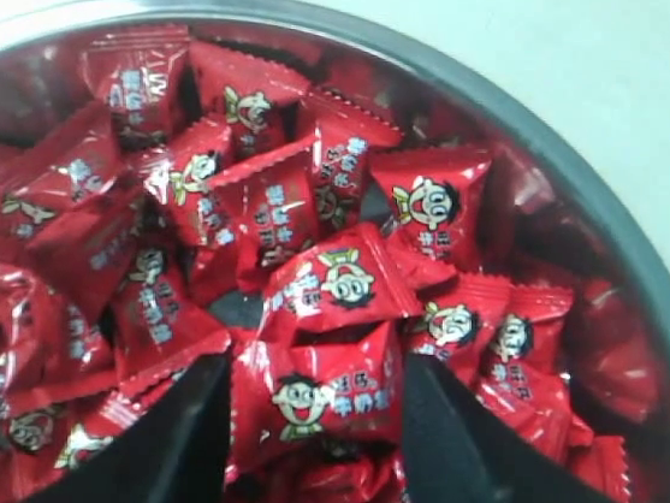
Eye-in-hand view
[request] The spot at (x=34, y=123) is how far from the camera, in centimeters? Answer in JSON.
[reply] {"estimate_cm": 15.9}
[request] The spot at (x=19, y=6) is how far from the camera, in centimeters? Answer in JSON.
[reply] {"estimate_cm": 18.6}
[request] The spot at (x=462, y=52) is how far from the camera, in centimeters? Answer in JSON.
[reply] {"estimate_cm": 19.0}
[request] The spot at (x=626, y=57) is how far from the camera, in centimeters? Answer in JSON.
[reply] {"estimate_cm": 19.2}
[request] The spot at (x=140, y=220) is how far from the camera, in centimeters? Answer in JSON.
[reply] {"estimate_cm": 15.0}
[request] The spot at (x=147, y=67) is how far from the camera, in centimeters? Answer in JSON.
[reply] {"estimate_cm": 14.9}
